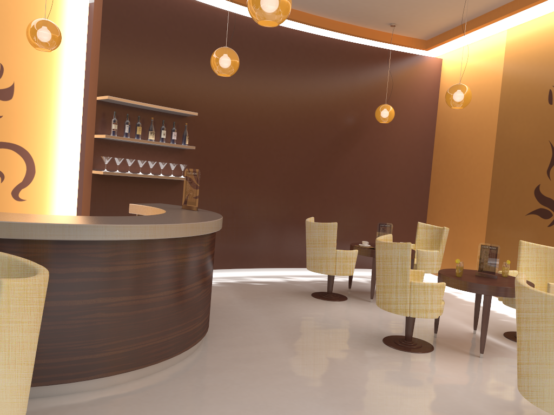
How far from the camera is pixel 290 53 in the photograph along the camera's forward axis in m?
7.34

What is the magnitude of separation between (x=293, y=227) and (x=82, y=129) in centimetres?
348

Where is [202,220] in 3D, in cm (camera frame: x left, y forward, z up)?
(59, 377, -10)

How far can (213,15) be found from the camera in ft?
21.8

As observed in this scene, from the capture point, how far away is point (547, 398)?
8.34ft

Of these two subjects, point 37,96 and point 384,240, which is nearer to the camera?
point 384,240

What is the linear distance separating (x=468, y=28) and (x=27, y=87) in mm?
5991

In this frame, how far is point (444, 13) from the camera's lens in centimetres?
673

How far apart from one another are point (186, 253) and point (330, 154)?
460cm

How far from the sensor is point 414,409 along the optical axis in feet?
10.6

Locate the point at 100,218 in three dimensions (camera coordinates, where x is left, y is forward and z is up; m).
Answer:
(1.22, 3.32, -0.08)

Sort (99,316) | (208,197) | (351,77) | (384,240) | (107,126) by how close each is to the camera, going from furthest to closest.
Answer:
1. (351,77)
2. (208,197)
3. (107,126)
4. (384,240)
5. (99,316)

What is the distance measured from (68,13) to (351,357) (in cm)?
533

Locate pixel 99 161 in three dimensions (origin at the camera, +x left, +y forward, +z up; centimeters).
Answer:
(213, 574, 55)

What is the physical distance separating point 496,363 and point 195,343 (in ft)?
8.70

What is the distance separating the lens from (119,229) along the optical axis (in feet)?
10.0

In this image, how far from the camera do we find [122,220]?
330 cm

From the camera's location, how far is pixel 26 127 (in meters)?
5.74

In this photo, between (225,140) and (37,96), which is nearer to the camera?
(37,96)

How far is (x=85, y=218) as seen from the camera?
3.25 m

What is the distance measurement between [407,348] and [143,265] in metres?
2.59

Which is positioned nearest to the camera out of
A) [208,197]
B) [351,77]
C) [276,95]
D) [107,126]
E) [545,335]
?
[545,335]

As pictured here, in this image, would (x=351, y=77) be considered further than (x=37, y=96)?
Yes
